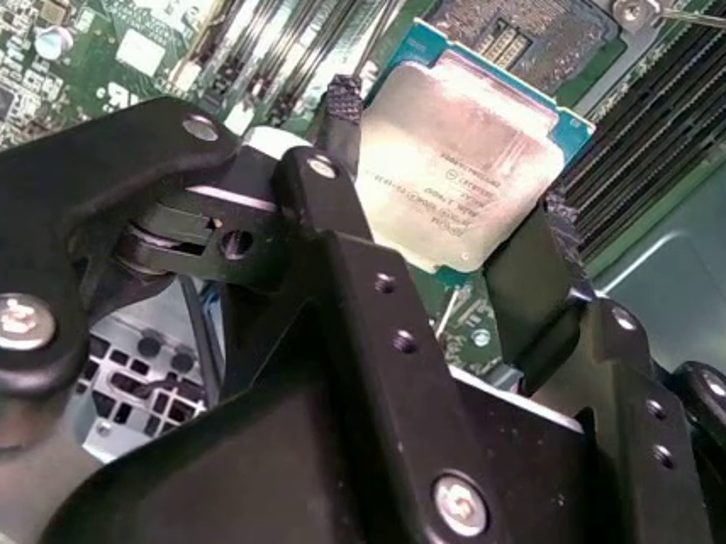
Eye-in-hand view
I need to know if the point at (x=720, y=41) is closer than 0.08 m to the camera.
no
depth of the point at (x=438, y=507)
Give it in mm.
61 mm
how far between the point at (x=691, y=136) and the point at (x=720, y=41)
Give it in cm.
3.2 cm
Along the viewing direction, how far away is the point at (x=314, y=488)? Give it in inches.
2.6 in
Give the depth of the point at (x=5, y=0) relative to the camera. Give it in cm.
21.1 cm
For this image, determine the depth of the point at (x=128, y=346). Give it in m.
0.312 m
